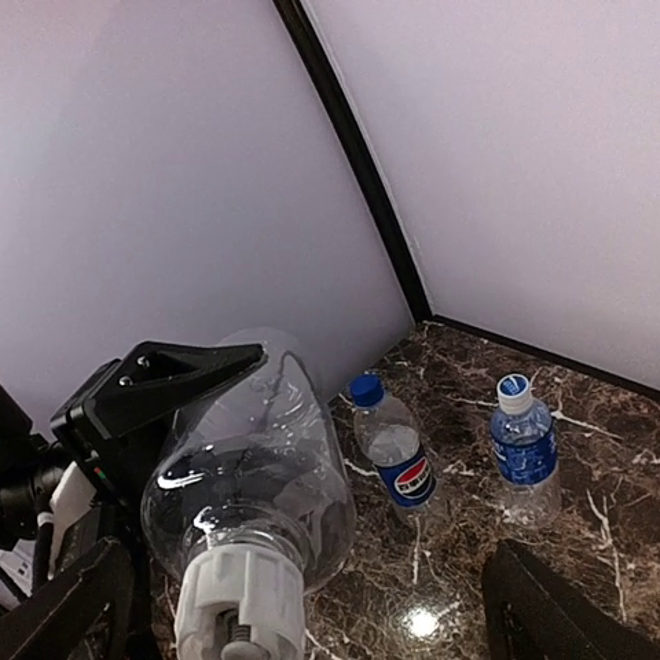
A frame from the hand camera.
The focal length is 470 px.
[request] To touch the dark blue cap at pixel (367, 391) and then the white cap at pixel (514, 388), should the gripper travel to the right or left?
[reply] Right
[request] Pushing the dark blue cap at pixel (367, 391) in a straight line until it touches the white cap at pixel (514, 388): which way does the dark blue cap at pixel (367, 391) travel in the camera's view, left or right?
[reply] Right
